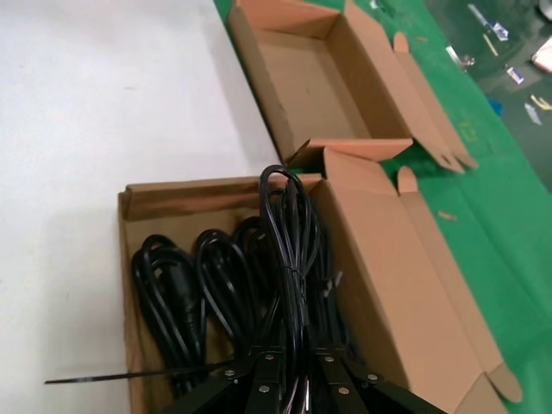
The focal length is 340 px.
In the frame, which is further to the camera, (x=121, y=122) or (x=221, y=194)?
(x=121, y=122)

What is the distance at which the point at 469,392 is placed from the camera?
35.6 centimetres

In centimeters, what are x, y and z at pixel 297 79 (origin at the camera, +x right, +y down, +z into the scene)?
(2.9, -18.4, 48.0)

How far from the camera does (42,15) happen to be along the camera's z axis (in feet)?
1.105

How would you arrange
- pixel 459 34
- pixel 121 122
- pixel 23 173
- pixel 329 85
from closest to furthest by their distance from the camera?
pixel 23 173 < pixel 121 122 < pixel 329 85 < pixel 459 34

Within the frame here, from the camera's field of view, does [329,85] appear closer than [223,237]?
No

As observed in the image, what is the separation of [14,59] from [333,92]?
1.253ft

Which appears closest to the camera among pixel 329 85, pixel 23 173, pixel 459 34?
pixel 23 173

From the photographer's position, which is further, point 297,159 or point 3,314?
point 297,159

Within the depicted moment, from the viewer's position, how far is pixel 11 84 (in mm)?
290

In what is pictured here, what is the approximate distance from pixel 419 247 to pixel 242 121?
272 mm

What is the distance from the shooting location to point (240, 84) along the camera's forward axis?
41.8cm

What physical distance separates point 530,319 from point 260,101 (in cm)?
47.6

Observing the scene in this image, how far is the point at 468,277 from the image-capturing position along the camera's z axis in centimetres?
45.2

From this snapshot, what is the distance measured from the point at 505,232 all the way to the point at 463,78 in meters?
0.374

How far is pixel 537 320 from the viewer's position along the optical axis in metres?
0.474

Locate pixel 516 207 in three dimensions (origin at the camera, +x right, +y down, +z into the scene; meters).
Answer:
(0.421, -0.004, 0.591)

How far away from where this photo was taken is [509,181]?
0.621 m

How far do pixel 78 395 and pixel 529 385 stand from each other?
1.590ft

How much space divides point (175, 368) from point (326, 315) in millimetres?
131

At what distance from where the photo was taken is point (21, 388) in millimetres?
205

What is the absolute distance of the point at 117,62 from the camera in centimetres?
35.1

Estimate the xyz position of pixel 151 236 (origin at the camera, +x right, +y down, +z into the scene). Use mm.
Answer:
(-98, 21, 263)
